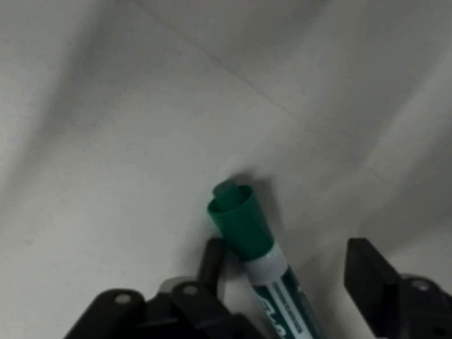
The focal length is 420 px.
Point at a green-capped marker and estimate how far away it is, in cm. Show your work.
Pixel: (281, 293)
Endpoints: (248, 280), (286, 261)
Apparent span = √((286 - 248)² + (280 - 261)²) = 42 px
True span ≈ 1.6 cm
Distance = focal length · true span / apparent span = 420 · 1.6 / 42 = 16.0 cm
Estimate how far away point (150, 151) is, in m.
0.15
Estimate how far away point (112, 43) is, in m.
0.13
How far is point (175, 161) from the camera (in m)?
0.15
